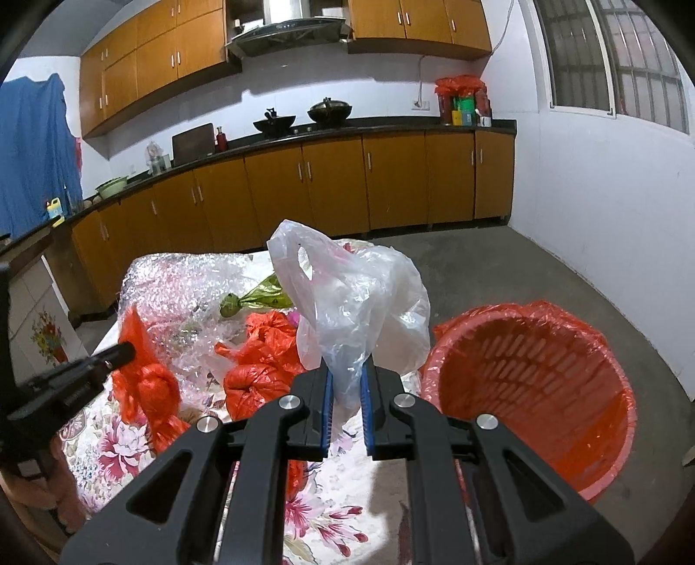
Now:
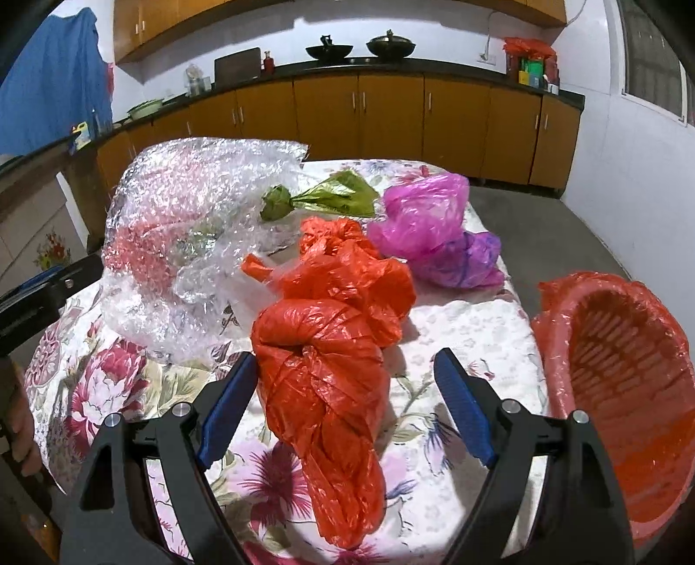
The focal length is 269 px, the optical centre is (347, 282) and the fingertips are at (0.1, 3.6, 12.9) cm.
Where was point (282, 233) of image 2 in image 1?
[236, 325]
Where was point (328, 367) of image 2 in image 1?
[261, 395]
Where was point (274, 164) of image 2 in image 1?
[224, 282]
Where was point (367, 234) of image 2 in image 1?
[288, 319]
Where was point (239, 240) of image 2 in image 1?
[210, 334]
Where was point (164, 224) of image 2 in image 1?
[161, 323]
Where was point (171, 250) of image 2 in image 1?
[169, 341]
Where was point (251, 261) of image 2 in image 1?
[219, 346]
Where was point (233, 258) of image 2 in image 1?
[209, 345]
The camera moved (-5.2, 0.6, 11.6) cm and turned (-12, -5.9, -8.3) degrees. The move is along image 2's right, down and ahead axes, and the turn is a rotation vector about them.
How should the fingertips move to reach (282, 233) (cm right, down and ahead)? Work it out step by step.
In image 1: (236, 325)
Lens distortion: too large to triangulate
Estimated depth ≈ 18.2 cm
Right of the camera = (x − centre x) × depth ÷ focal length = (282 − 347) × 18.2 ÷ 269 = -4.4 cm
Down from the camera = (y − centre y) × depth ÷ focal length = (233 − 282) × 18.2 ÷ 269 = -3.3 cm
From the fingertips = (right, down, depth) − fingertips = (-4.4, -3.3, 18.2) − (0.1, 3.6, 12.9) = (-4.5, -6.9, 5.3) cm
Between the fingers? no
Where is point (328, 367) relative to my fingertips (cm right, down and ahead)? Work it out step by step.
In image 1: (261, 395)
Lens distortion: too large to triangulate
Estimated depth ≈ 10.1 cm
Right of the camera = (x − centre x) × depth ÷ focal length = (328 − 347) × 10.1 ÷ 269 = -0.7 cm
Down from the camera = (y − centre y) × depth ÷ focal length = (367 − 282) × 10.1 ÷ 269 = 3.2 cm
From the fingertips = (right, down, depth) − fingertips = (-0.7, 3.2, 10.1) − (0.1, 3.6, 12.9) = (-0.8, -0.4, -2.8) cm
Between the fingers? maybe
